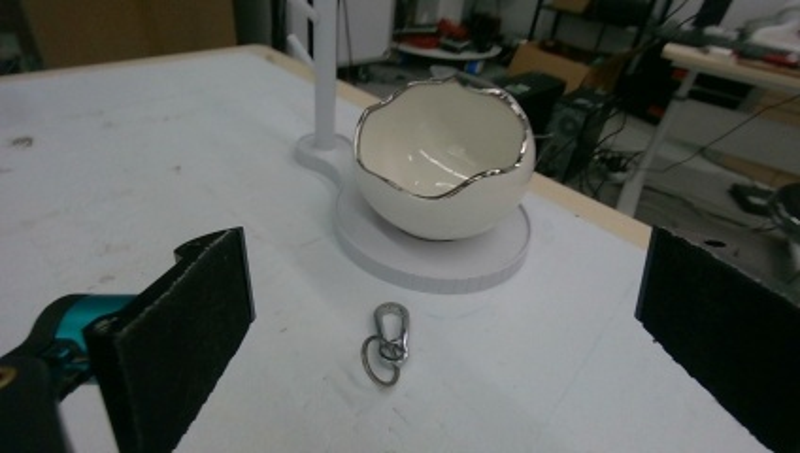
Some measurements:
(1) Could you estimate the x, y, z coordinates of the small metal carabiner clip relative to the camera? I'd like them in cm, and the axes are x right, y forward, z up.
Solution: -0.4, 25.2, -7.4
